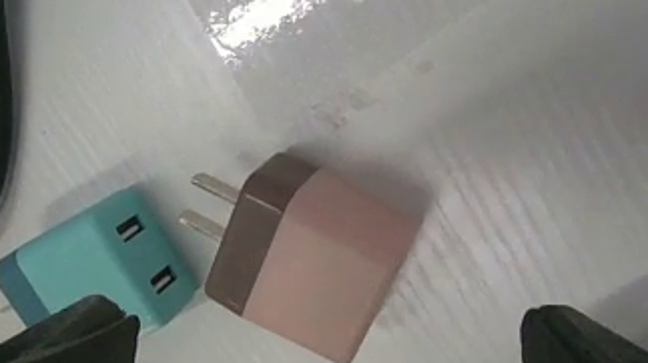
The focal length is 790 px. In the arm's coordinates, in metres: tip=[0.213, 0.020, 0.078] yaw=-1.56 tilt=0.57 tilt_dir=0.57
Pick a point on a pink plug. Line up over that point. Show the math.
Pink plug: at (313, 257)
Going straight down, the gripper lands at: (401, 208)
Error right in the picture ≈ -0.018 m
Error up in the picture ≈ -0.010 m
Picture right, in the arm's axes = (cos(yaw), sin(yaw)) = (cos(-1.56), sin(-1.56)) = (0.011, -1.000)
Picture up, in the arm's axes = (-sin(yaw), cos(yaw)) = (1.000, 0.011)
Move = error right × picture right + error up × picture up = -0.018 × (0.011, -1.000) + (-0.010) × (1.000, 0.011) = (-0.010, 0.018) m
New position = tip + move = (0.213, 0.020) + (-0.010, 0.018) = (0.203, 0.038) m
Length of the move = √((-0.010)² + 0.018²) = 0.021 m
Lined up before the move (within 0.02 m)? 0.021 ≥ 0.02, so no
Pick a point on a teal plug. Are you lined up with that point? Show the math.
Teal plug: at (103, 263)
Going straight down, the gripper lands at: (401, 208)
Error right in the picture ≈ -0.080 m
Error up in the picture ≈ -0.021 m
Picture right, in the arm's axes = (cos(yaw), sin(yaw)) = (cos(-1.56), sin(-1.56)) = (0.011, -1.000)
Picture up, in the arm's axes = (-sin(yaw), cos(yaw)) = (1.000, 0.011)
Move = error right × picture right + error up × picture up = -0.080 × (0.011, -1.000) + (-0.021) × (1.000, 0.011) = (-0.022, 0.080) m
New position = tip + move = (0.213, 0.020) + (-0.022, 0.080) = (0.191, 0.100) m
Length of the move = √((-0.022)² + 0.080²) = 0.083 m
Lined up (within 0.02 m)? 0.083 ≥ 0.02, so no
